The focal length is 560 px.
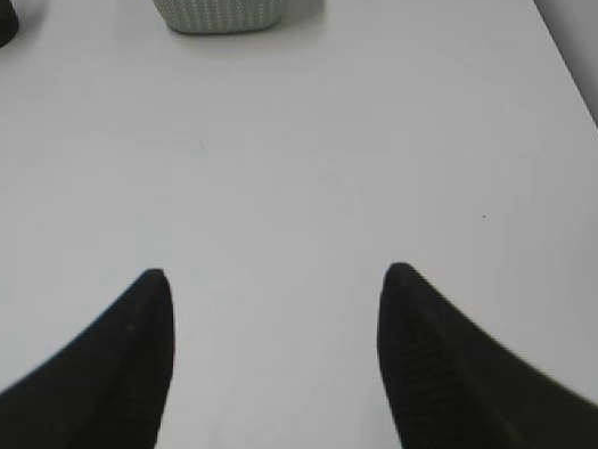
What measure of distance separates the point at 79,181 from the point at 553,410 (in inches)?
16.23

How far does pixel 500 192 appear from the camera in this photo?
1.387 ft

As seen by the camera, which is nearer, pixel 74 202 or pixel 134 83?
pixel 74 202

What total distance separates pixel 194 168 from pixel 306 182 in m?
0.090

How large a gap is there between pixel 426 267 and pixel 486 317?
0.160 feet

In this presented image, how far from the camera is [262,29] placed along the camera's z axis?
0.532 m

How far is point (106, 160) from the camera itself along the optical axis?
0.440m

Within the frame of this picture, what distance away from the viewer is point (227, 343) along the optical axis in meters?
0.355

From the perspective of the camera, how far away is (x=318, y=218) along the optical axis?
1.339 feet

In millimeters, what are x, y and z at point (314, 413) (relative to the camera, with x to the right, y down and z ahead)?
(9, 109, 333)

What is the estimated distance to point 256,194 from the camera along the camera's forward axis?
0.420 metres

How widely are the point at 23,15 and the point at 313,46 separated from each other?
11.54 inches

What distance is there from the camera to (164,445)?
1.058ft

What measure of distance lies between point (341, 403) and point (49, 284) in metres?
0.208

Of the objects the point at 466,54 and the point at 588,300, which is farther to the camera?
the point at 466,54

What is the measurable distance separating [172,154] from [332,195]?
0.133 m

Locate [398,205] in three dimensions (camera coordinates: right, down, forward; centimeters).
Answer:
(7.3, -1.4, 41.5)

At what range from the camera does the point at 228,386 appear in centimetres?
34.0

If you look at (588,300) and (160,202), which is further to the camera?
(160,202)

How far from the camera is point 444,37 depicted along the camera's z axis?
1.719 feet

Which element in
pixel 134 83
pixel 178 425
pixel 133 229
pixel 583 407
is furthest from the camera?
pixel 134 83

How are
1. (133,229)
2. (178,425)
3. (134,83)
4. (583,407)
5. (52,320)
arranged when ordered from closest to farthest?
(583,407) < (178,425) < (52,320) < (133,229) < (134,83)

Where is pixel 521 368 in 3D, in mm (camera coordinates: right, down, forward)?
(32, 20, 83)
